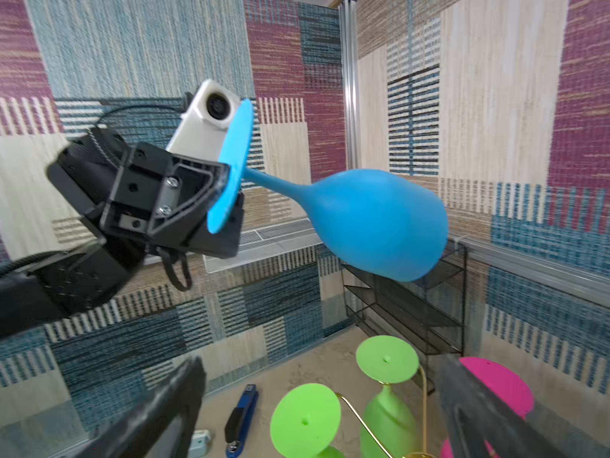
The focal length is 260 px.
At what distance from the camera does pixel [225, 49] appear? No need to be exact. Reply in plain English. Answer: 0.63m.
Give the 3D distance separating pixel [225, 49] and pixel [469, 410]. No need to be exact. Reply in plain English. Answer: Straight line: 0.75m.
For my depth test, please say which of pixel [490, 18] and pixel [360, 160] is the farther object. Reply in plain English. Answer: I'd go with pixel [360, 160].
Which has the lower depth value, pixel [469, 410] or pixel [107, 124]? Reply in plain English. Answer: I'd say pixel [469, 410].
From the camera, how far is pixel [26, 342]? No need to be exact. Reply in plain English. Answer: Around 0.60m.
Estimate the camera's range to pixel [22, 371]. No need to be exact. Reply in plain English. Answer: It's roughly 0.60m from the lens.
